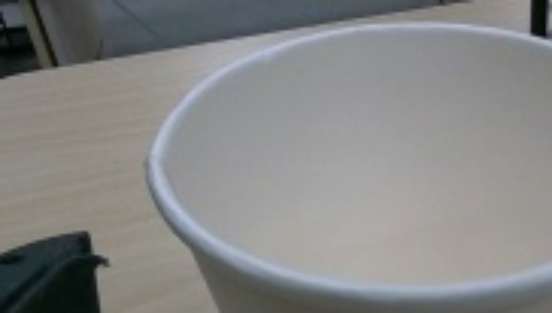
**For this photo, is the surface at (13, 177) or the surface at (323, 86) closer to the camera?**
surface at (323, 86)

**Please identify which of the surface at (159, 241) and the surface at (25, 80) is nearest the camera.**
surface at (159, 241)

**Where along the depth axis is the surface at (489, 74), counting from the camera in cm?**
13.8

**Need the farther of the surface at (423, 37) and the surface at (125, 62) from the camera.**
surface at (125, 62)

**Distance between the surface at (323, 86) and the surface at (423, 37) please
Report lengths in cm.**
2.4

